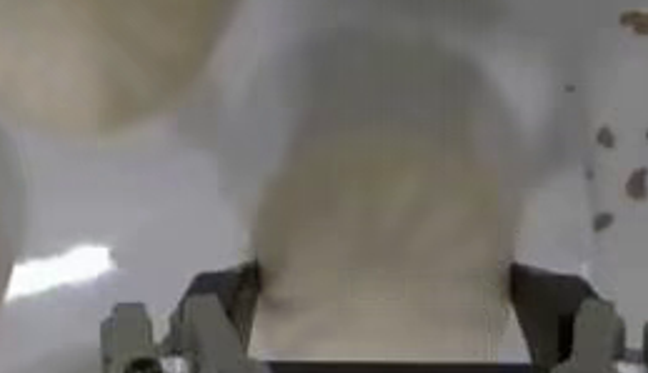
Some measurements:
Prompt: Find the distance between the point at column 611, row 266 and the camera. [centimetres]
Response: Roughly 32.2 cm.

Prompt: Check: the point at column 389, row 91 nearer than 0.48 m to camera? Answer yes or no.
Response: Yes.

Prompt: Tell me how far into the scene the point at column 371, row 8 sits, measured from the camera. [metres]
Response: Roughly 0.285 m.

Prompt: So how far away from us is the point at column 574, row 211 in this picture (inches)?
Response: Roughly 12.3 in.

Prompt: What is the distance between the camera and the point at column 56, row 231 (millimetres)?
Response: Roughly 297 mm.

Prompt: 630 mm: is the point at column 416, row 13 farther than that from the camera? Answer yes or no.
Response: No.

